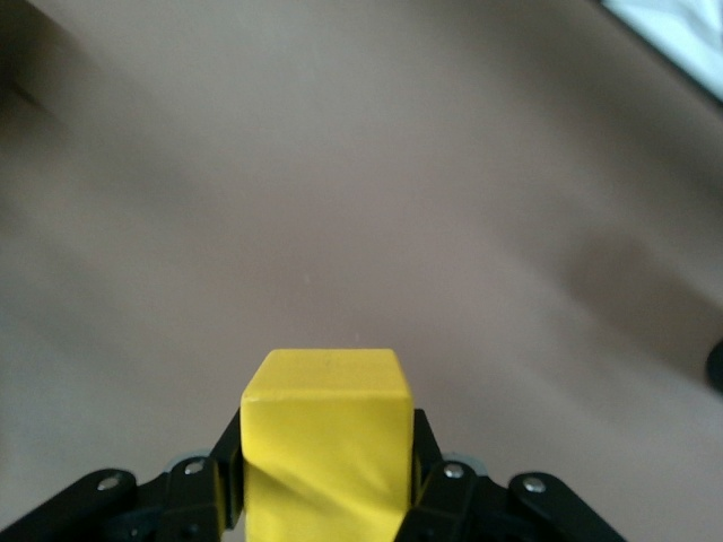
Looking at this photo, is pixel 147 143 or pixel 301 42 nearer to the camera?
pixel 301 42

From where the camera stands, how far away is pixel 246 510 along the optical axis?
0.13 metres

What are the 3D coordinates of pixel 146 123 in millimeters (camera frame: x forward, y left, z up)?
(534, 268, 184)

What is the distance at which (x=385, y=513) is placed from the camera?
0.431 ft

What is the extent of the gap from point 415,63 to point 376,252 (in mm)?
224

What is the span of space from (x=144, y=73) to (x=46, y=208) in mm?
217

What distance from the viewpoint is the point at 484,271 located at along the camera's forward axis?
0.54 metres

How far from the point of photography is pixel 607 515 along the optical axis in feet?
1.91

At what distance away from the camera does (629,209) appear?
1.682ft

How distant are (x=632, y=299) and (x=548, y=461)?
0.24 m

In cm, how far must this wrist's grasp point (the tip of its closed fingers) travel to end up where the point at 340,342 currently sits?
40.4

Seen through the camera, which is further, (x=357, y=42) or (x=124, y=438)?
(x=124, y=438)

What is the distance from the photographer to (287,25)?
1.651 feet

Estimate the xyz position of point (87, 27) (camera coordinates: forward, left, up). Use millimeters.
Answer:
(518, 331, 294)

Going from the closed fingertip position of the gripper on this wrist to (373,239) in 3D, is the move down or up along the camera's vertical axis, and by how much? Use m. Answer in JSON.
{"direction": "up", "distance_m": 0.100}

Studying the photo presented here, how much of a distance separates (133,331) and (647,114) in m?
0.69

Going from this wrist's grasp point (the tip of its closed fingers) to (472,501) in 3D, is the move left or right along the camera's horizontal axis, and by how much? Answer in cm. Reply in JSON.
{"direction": "right", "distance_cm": 3.7}

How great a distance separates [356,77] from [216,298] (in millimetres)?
325

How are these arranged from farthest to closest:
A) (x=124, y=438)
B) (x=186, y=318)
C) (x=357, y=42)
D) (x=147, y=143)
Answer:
1. (x=124, y=438)
2. (x=186, y=318)
3. (x=147, y=143)
4. (x=357, y=42)

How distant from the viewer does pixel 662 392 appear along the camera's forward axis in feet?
1.80

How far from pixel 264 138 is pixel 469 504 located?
499mm

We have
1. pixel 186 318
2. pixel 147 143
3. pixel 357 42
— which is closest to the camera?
pixel 357 42

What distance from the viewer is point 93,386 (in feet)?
1.98

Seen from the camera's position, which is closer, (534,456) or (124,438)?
(534,456)

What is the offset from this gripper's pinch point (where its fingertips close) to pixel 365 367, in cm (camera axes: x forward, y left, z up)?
(-0.8, -1.1, 2.6)

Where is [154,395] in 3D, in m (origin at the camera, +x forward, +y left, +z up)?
(0.598, 0.289, -0.170)

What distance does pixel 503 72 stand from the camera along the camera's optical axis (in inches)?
19.54
